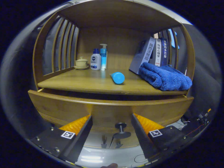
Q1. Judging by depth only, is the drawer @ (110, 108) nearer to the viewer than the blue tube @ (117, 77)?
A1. Yep

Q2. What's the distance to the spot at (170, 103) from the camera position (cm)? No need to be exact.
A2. Somewhere near 14 centimetres.

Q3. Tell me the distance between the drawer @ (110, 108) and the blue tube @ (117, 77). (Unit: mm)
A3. Just about 103 millimetres.

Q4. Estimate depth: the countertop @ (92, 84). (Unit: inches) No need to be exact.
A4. I'd say 8 inches.

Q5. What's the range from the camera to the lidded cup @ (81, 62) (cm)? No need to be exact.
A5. 39 centimetres.

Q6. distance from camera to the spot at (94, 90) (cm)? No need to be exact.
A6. It's roughly 17 centimetres from the lens.

